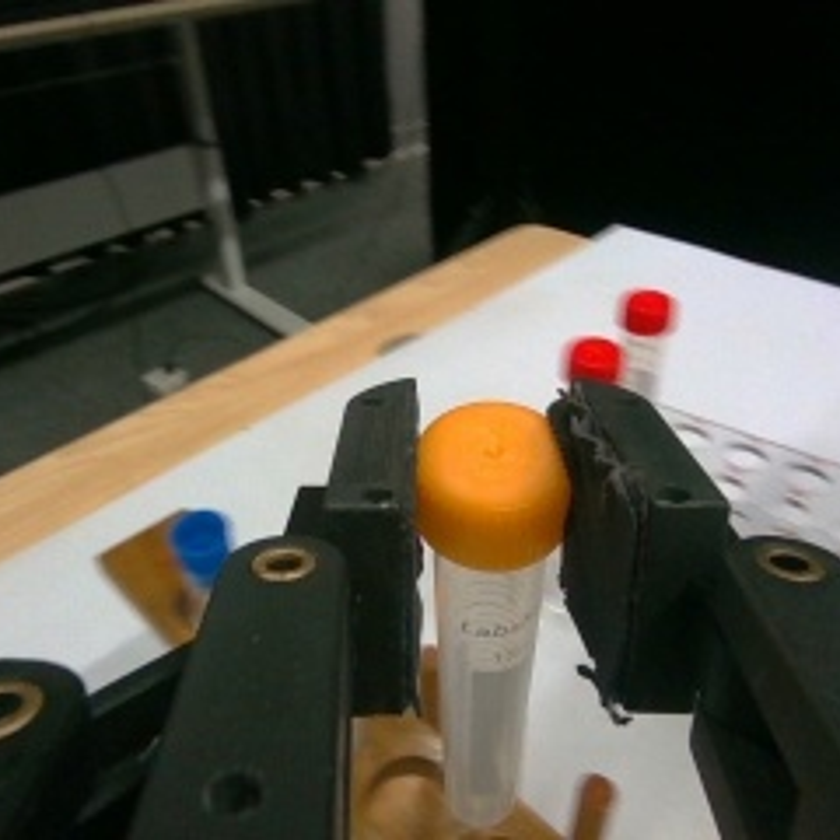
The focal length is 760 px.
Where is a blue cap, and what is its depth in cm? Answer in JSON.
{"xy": [201, 530], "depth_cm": 21.2}
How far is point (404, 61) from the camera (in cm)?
272.9
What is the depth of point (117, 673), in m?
0.318
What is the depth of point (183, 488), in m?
0.413
